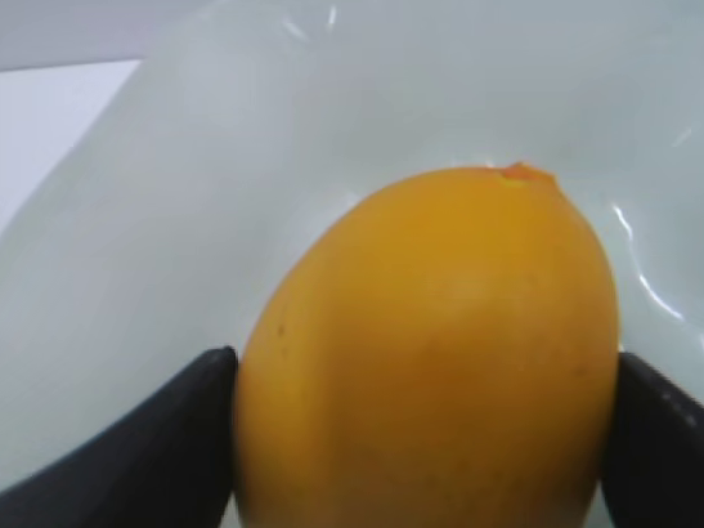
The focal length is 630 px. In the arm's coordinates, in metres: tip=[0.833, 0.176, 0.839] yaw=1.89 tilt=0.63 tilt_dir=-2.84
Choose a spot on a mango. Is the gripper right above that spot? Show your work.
Mango: pixel (427, 365)
Going straight down, the gripper lands at: (414, 394)
Offset right in the picture ≈ 0.000 m
Offset up in the picture ≈ 0.003 m
Picture right, in the arm's axes = (cos(yaw), sin(yaw)) = (cos(1.89), sin(1.89)) = (-0.314, 0.949)
Picture up, in the arm's axes = (-sin(yaw), cos(yaw)) = (-0.949, -0.314)
Move = offset right · picture right + offset up · picture up = 0.000 · (-0.314, 0.949) + 0.003 · (-0.949, -0.314) = (-0.003, -0.001) m
Goal = tip + move = (0.833, 0.176) + (-0.003, -0.001) = (0.830, 0.175) m
Distance to move = √((-0.003)² + (-0.001)²) = 0.003 m
Lined up (within 0.02 m)? 0.003 < 0.02, so yes
